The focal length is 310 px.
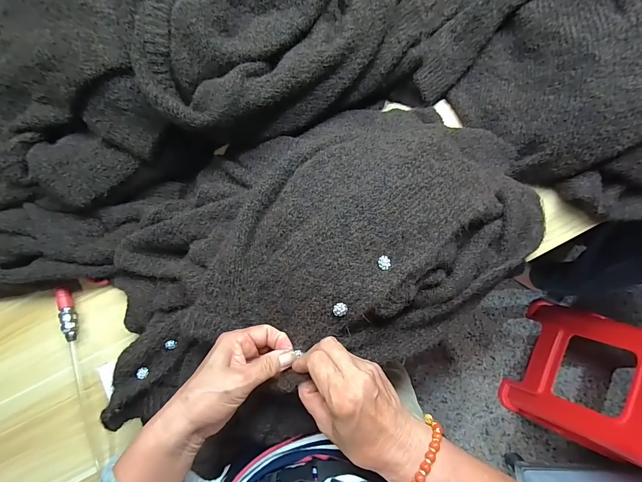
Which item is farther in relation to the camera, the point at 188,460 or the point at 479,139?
the point at 479,139

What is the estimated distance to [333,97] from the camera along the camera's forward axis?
1.623 feet

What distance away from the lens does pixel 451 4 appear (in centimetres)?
53.0

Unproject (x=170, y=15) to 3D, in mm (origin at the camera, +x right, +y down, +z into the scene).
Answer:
(-200, -299, 415)

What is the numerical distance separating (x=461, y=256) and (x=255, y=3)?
0.462 meters

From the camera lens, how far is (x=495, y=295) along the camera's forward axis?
3.920ft

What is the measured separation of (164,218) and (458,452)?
0.450 metres

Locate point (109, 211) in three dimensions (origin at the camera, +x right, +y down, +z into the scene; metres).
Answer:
(-0.349, -0.049, 0.518)

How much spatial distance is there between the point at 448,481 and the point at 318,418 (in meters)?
0.115

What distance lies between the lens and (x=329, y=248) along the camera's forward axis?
12.91 inches

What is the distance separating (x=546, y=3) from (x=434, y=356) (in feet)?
3.477

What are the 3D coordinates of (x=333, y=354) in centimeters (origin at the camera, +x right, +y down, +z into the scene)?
(1.1, 10.3, 28.3)

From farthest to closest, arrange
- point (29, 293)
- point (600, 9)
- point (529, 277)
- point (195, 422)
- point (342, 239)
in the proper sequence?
point (529, 277)
point (29, 293)
point (600, 9)
point (342, 239)
point (195, 422)

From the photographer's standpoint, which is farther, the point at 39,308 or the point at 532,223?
the point at 39,308

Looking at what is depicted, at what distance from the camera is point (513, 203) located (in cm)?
46.4

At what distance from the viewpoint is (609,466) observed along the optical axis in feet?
3.249

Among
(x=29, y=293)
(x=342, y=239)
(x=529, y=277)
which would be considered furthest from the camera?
(x=529, y=277)

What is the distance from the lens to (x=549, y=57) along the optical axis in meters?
0.495

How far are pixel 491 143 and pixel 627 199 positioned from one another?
24.2 centimetres

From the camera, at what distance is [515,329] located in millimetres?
1179

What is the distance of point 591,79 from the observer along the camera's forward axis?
451 millimetres

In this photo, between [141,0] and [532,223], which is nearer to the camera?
[141,0]

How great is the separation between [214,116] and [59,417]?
549 millimetres
